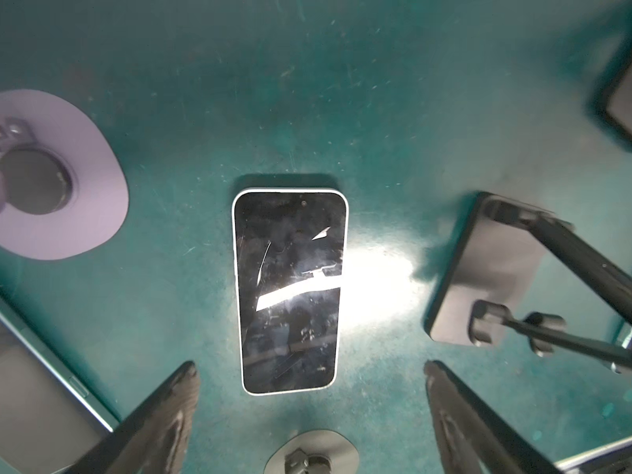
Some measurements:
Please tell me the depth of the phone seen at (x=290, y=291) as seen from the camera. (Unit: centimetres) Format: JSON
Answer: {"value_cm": 18.5}
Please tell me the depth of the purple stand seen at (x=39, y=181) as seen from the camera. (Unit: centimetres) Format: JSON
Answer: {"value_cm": 13.8}
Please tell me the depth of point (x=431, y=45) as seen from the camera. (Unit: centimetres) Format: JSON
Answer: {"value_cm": 15.8}
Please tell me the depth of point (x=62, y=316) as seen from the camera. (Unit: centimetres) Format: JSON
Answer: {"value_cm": 16.8}
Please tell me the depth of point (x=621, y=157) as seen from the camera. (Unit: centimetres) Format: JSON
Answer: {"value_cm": 20.7}
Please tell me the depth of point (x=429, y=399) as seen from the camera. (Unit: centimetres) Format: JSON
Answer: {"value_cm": 9.7}
